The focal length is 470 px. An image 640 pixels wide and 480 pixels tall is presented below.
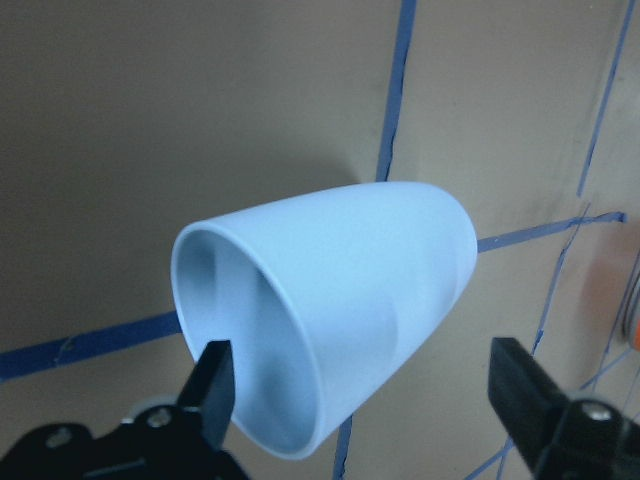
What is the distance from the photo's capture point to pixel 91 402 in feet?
0.581

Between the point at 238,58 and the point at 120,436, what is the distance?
5.16 inches

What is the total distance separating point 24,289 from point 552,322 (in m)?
0.440

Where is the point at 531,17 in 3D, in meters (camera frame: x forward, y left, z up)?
(0.276, -0.120, 0.131)

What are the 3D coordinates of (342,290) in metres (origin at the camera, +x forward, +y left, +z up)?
(0.139, -0.004, -0.015)

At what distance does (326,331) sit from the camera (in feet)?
0.428

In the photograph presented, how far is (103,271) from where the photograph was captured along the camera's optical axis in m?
0.165

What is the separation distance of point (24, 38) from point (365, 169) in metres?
0.145

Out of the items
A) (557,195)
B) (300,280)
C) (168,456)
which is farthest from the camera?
(557,195)

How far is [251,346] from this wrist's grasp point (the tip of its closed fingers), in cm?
4.4

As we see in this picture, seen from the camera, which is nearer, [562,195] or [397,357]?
[397,357]

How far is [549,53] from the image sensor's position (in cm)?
30.1

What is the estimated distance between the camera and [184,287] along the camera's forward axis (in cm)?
16.8

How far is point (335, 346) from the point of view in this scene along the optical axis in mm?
132

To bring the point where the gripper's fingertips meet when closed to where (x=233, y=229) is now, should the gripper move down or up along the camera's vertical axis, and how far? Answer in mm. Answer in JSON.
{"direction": "up", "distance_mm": 41}

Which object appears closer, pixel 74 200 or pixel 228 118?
pixel 74 200

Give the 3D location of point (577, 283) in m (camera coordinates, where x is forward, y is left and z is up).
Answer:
(0.461, -0.246, -0.045)

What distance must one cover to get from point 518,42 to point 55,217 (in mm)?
260

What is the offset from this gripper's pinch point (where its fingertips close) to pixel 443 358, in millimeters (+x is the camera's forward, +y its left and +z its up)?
(178, -72, -48)

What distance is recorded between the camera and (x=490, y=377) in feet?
0.480

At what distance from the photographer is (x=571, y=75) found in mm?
327

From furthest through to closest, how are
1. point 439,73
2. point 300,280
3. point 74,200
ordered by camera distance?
1. point 439,73
2. point 74,200
3. point 300,280

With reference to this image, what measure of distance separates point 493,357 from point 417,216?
0.058 m

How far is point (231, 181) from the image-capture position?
0.185 metres

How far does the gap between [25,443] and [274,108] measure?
5.45 inches

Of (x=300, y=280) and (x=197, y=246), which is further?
(x=197, y=246)

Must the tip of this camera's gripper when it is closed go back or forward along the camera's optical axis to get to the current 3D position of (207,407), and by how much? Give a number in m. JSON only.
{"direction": "back", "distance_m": 0.044}
